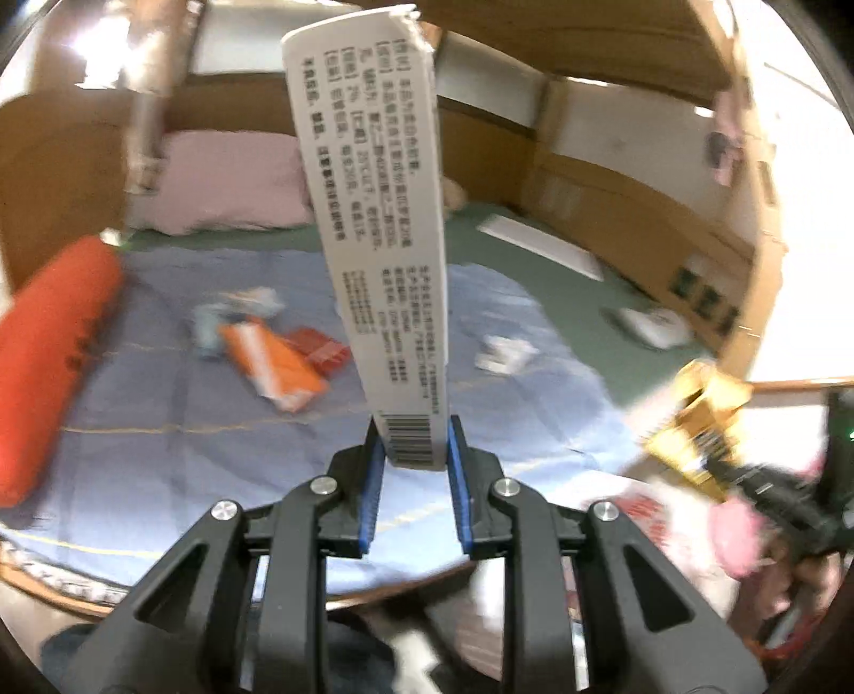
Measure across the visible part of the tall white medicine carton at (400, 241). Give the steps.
True span ~ 2.5 cm
Endpoints: (324, 255), (445, 233)
Span in pixels = sqrt((445 - 324)**2 + (255 - 233)**2) = 123 px
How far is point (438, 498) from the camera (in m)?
0.330
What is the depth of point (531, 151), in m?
1.616
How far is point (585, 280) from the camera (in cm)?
106.2
